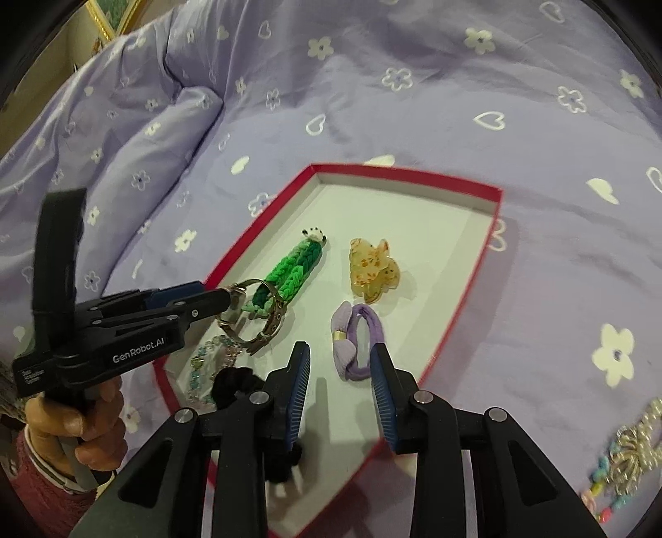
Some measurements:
[request] Please tell me whether point (271, 177) or point (507, 261) is farther from the camera.
[reply] point (271, 177)
[request] Out of point (281, 113) and point (314, 421), which one is the farther away?
[reply] point (281, 113)
[request] Measure the straight-line distance from point (238, 450) to point (281, 113). Answer in cm.
[reply] 47.2
